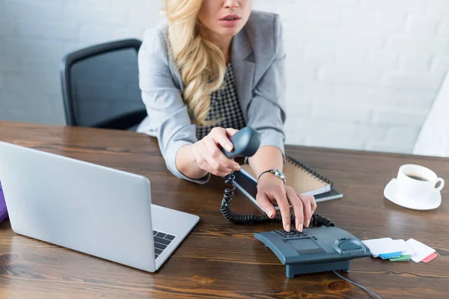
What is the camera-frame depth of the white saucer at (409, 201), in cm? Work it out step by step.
Opposite edges: (383, 190), (441, 201)
True span across the line of sight ≈ 14.6 cm
Apparent span = sqrt((441 - 383)^2 + (201 - 190)^2) = 59 px
Focal length ≈ 460 px
Distance from the camera = focal length * true span / apparent span = 460 * 14.6 / 59 = 113.8 cm
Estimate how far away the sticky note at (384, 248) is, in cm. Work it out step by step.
Opposite edges: (361, 241), (402, 250)
True span across the line of sight ≈ 8.8 cm
Apparent span = sqrt((402 - 361)^2 + (250 - 241)^2) = 42 px
Distance from the camera = focal length * true span / apparent span = 460 * 8.8 / 42 = 96.4 cm
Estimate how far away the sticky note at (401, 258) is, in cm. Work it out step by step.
Opposite edges: (389, 258), (410, 258)
True span across the line of sight ≈ 4.4 cm
Apparent span = 410 - 389 = 21 px
Distance from the camera = focal length * true span / apparent span = 460 * 4.4 / 21 = 96.4 cm
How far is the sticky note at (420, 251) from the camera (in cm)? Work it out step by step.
Opposite edges: (406, 240), (433, 253)
True span across the line of sight ≈ 6.5 cm
Apparent span = sqrt((433 - 406)^2 + (253 - 240)^2) = 30 px
Distance from the camera = focal length * true span / apparent span = 460 * 6.5 / 30 = 99.7 cm
